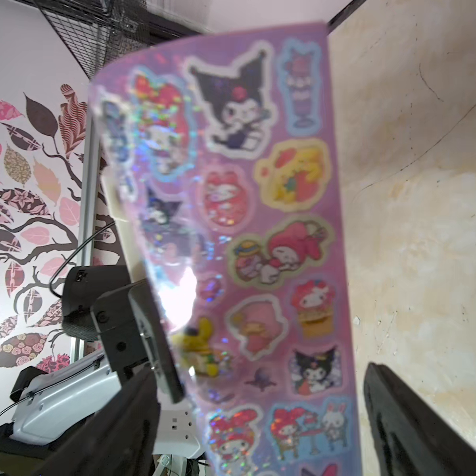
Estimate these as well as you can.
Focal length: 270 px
- in-plane offset from the gripper axis to the thin lilac cartoon sticker sheet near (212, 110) (centimetres; count right and up as positive): [-1.3, +8.3]
